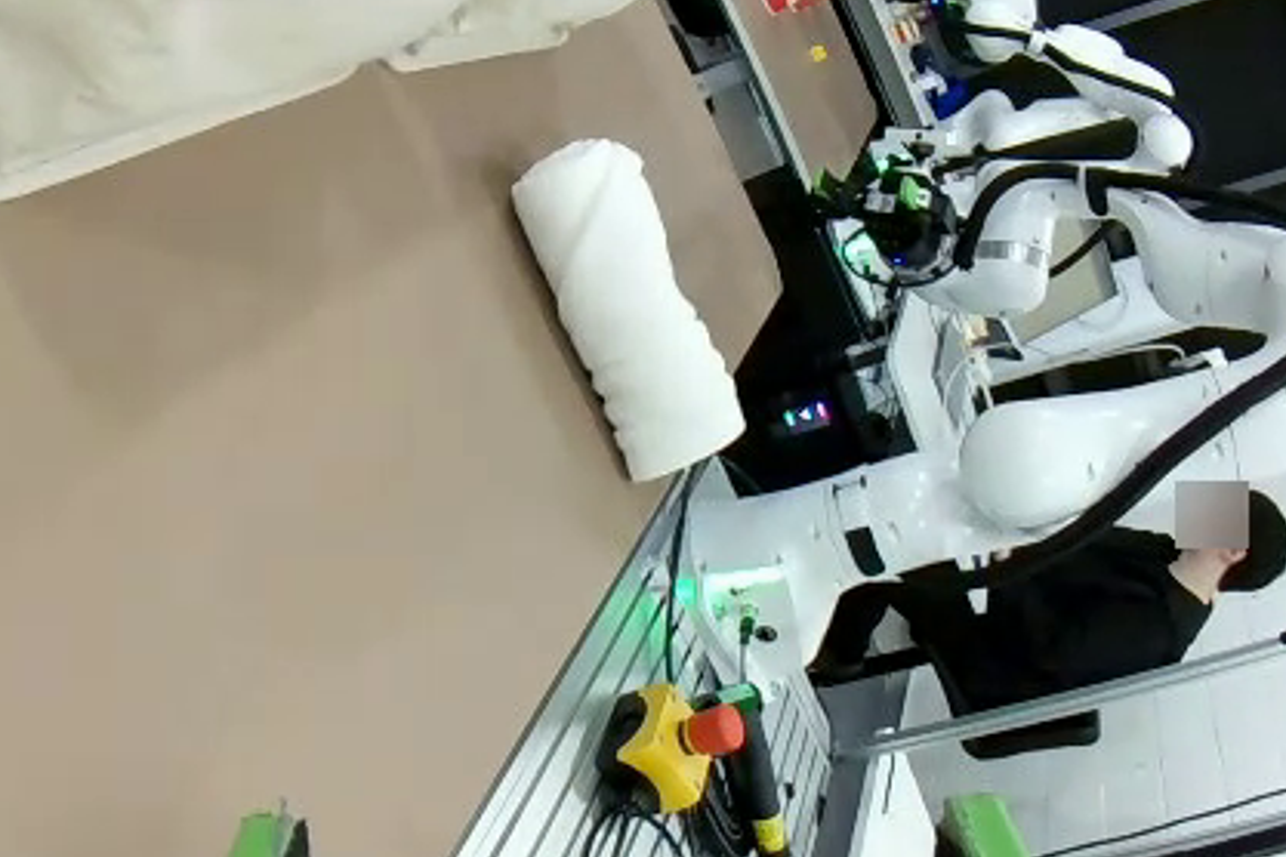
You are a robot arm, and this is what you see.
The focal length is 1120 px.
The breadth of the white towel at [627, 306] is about 0.073m.
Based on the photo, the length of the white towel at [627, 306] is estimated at 0.207m.
